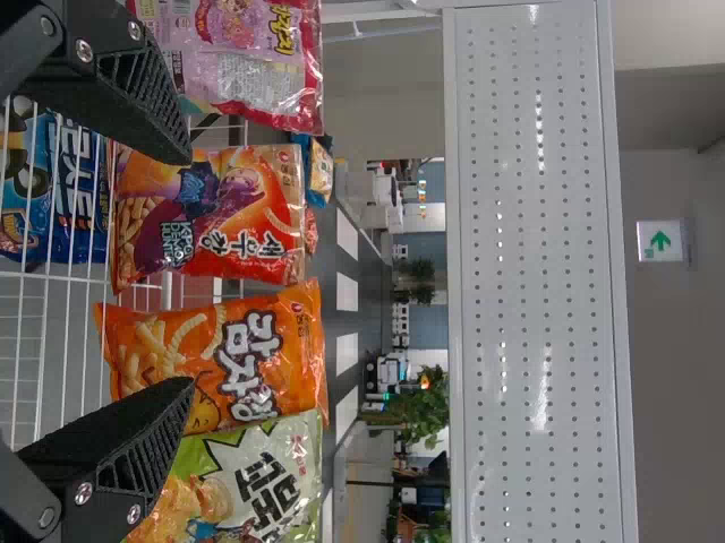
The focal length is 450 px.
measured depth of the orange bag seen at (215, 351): 17.6 inches.
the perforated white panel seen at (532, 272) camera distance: 19.1 inches.
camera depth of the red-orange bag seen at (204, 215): 17.7 inches.
